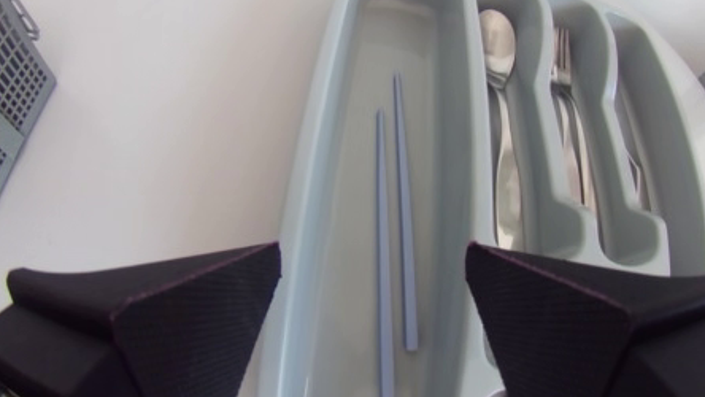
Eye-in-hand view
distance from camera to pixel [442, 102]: 0.226 m
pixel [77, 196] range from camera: 0.191 m
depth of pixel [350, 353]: 0.174 m
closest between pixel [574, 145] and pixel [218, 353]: Pixel [218, 353]
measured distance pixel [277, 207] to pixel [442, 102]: 0.124 m
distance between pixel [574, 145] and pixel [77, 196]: 0.350 m
